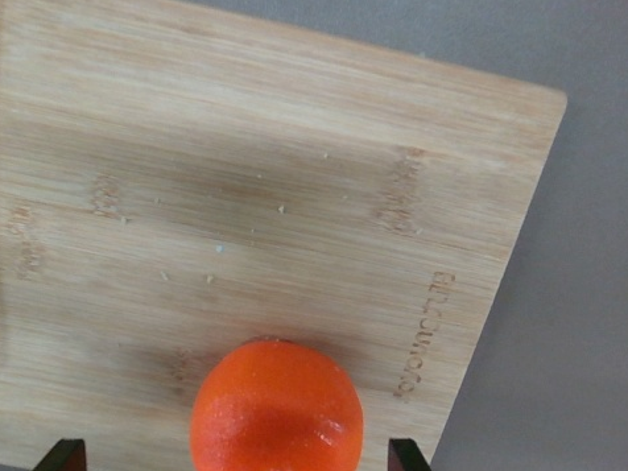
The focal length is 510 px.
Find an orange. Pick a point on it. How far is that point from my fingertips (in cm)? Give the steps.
Where the fingertips would meet: at (238, 449), depth ≈ 16.4 cm
Orange: at (276, 418), depth ≈ 19.5 cm
Ahead = object depth − fingertip depth = 19.5 − 16.4 = 3.1 cm
Right of the fingertips ≈ 1.2 cm
Down from the fingertips ≈ 0.0 cm
Straight-line distance = √(ahead² + right² + down²) = √(3.1² + 1.2² + 0.0²) = 3.3 cm
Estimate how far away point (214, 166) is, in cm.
21.5
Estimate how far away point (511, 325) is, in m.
0.249
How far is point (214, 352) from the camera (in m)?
0.244
